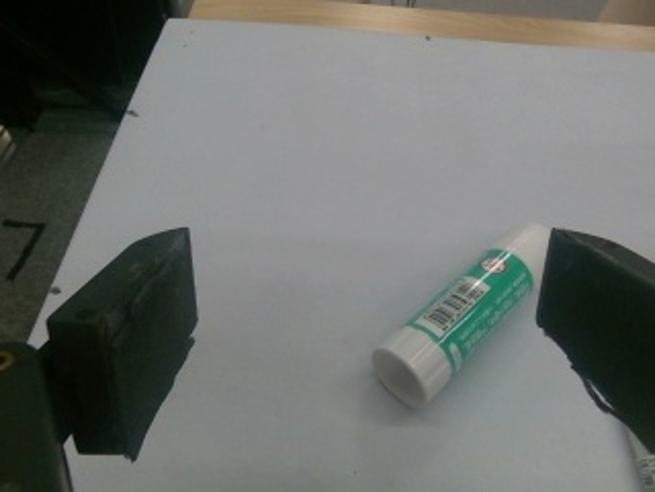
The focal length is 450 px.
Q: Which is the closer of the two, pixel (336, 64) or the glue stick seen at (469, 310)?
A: glue stick seen at (469, 310)
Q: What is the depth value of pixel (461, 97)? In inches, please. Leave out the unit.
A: 12.0
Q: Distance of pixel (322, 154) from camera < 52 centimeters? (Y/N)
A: Y
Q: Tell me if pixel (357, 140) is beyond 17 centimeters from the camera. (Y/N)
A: Y
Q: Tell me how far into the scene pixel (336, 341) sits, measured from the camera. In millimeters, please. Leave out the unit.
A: 180
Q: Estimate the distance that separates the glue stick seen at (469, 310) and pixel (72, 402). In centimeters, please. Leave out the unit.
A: 13.4
